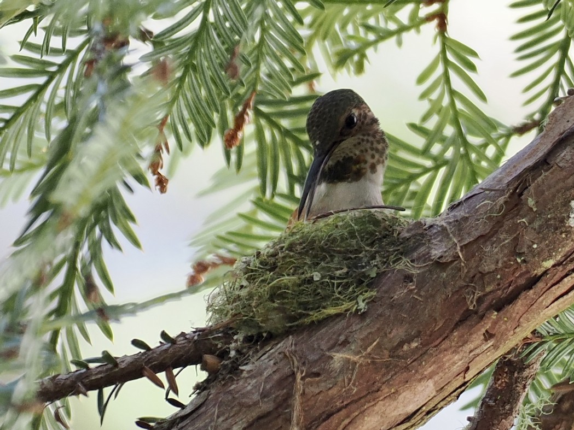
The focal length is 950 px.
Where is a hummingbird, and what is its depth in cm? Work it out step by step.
Pixel: (343, 155)
Endpoints: (337, 209), (350, 89)
Apparent size = √((350 − 337)² + (209 − 89)²) = 121 px
Real size ≈ 3.3 cm
Depth = focal length × real size / apparent size = 950 × 3.3 / 121 = 25.9 cm
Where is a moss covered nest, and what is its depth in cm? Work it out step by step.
Pixel: (312, 273)
Endpoints: (209, 318), (408, 222)
Apparent size = √((408 − 209)² + (318 − 222)²) = 221 px
Real size ≈ 4.6 cm
Depth = focal length × real size / apparent size = 950 × 4.6 / 221 = 19.8 cm
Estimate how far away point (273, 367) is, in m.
0.171
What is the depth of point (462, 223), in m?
0.175
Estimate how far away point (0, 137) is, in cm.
20.9
